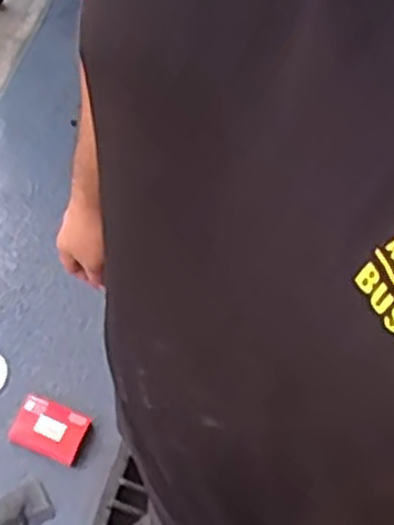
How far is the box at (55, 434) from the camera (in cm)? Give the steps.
Edge pixels: (17, 413), (83, 443)
Physical size ≈ 12.9 cm
Size in pixels = sqrt((83 - 17)^2 + (443 - 413)^2) = 72 px
Focal length ≈ 830 px
Depth = focal length * physical size / size in pixels = 830 * 12.9 / 72 = 148.7 cm
